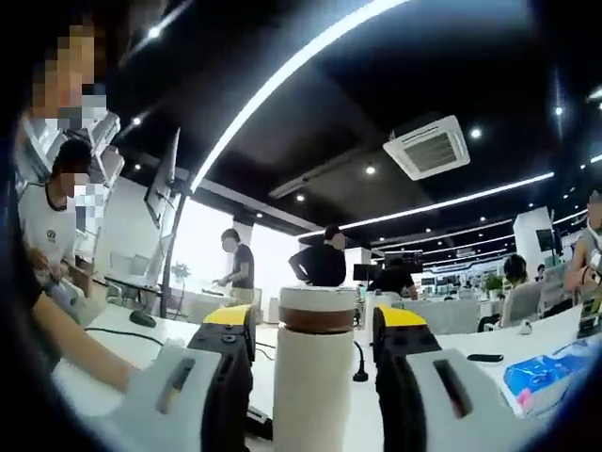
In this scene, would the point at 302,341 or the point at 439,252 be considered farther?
the point at 439,252

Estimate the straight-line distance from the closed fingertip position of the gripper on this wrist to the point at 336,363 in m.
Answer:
0.05

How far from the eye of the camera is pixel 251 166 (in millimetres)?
3402

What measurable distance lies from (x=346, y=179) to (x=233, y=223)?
316.7 cm

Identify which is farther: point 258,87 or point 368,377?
point 258,87

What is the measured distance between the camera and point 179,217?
2.724 ft

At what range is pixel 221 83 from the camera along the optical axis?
1.78 metres

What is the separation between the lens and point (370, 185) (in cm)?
360.9

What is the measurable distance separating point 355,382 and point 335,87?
2413mm

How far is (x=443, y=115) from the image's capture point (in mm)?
1851

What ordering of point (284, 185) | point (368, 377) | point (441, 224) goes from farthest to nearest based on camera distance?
point (441, 224) → point (284, 185) → point (368, 377)

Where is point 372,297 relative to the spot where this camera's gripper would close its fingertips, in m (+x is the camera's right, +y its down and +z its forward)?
(0.227, 0.243, 0.572)

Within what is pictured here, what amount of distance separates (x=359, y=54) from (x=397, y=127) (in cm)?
113.3

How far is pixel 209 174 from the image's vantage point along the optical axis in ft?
12.10

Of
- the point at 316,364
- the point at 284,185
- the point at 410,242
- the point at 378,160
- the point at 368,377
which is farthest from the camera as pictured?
the point at 410,242

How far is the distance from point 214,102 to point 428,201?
4363 millimetres

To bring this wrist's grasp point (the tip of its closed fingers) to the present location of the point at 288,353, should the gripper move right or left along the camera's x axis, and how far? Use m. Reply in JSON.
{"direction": "left", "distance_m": 0.027}

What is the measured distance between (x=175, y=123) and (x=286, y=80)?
6.177 feet

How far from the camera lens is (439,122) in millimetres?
1683

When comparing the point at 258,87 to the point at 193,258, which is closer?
the point at 258,87

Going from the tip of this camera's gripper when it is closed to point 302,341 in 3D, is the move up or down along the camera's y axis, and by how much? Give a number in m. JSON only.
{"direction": "down", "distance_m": 0.026}

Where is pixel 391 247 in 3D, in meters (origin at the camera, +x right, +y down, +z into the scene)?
(2.689, 0.915, 6.205)

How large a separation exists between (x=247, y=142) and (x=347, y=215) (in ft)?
9.78

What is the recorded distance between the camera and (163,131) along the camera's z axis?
236.7cm

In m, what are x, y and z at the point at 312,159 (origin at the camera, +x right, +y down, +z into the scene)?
(0.028, -0.969, 3.110)

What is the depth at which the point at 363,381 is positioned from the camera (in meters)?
0.33

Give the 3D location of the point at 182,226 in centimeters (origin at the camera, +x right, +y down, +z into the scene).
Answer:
(-300.1, 15.8, 392.3)
